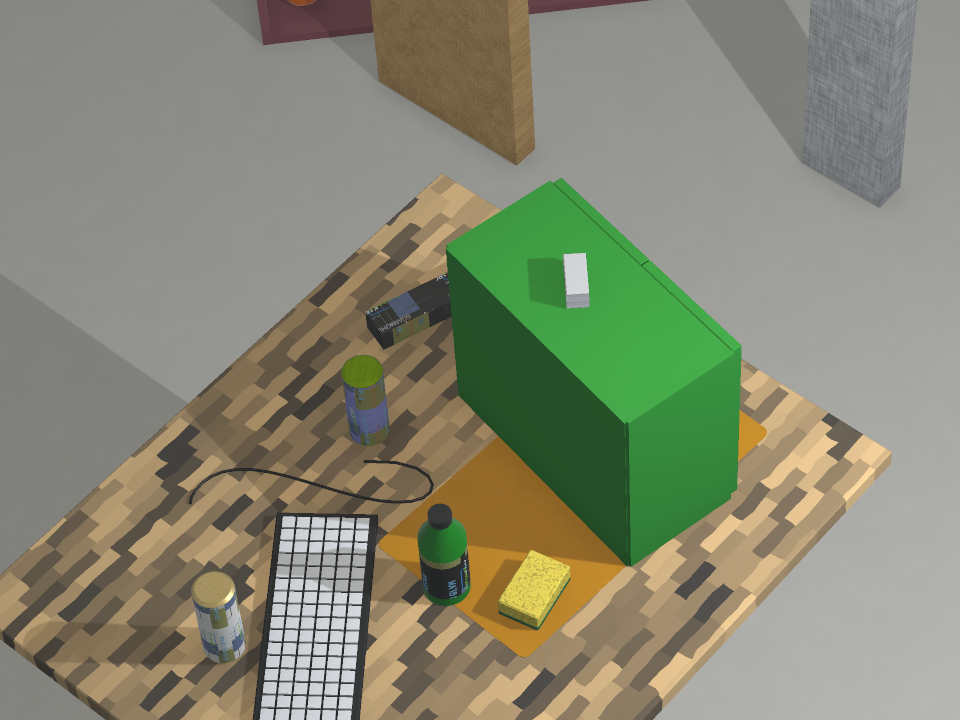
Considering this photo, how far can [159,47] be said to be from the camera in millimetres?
5657

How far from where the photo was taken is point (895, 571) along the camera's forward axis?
4895mm

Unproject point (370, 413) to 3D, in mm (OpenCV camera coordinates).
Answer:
(-141, 69, 4021)

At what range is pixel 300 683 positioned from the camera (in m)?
3.844

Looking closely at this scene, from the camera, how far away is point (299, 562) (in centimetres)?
395.3

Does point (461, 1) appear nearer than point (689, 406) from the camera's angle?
No

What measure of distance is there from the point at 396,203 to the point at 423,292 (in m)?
1.232

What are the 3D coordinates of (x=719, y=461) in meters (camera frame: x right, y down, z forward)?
(0.299, 0.127, 3.916)

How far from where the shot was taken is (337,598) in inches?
154.24

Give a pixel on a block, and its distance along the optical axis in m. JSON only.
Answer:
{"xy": [576, 280], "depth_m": 3.804}

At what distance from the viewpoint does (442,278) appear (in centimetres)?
420.1

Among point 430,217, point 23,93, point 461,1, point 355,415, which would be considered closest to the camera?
point 355,415

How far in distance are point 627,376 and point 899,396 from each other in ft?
4.745

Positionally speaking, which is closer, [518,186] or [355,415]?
[355,415]

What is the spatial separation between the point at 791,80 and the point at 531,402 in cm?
177.5

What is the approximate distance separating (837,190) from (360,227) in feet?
2.694

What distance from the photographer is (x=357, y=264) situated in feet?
14.004

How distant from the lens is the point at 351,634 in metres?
3.884
